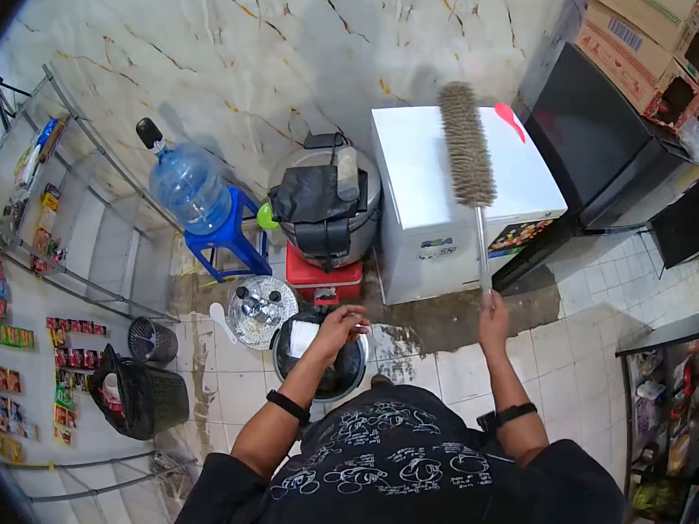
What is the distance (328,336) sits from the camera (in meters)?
0.488

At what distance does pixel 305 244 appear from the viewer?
83.7 cm

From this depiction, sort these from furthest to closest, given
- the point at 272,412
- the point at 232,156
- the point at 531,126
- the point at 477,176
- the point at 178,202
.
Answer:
the point at 232,156 > the point at 178,202 > the point at 531,126 > the point at 477,176 > the point at 272,412

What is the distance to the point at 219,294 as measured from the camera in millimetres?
1524

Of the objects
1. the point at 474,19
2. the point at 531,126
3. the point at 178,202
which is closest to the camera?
the point at 474,19

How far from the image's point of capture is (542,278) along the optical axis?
4.776ft

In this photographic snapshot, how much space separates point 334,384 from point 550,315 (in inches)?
51.76

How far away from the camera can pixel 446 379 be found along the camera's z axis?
123.6 cm

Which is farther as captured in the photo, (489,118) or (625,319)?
(625,319)

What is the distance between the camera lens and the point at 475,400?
3.517 ft

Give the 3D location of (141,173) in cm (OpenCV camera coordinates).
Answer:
(-114.0, -45.7, 118.4)

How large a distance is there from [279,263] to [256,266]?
251 millimetres

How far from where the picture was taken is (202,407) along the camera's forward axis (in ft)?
4.347

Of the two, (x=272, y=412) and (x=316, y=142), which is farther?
(x=316, y=142)

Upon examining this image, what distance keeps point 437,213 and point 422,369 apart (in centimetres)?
94.2

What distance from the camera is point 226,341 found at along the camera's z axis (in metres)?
1.428

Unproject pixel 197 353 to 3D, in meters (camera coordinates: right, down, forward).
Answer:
(-0.871, 0.512, 1.397)

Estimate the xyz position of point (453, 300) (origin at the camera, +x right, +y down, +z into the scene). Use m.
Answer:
(0.561, 0.214, 1.474)

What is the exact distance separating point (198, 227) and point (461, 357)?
1332 millimetres

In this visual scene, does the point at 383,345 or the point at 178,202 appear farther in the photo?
the point at 383,345

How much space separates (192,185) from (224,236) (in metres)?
0.333

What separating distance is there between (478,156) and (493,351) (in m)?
0.404

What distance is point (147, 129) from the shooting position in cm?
70.8
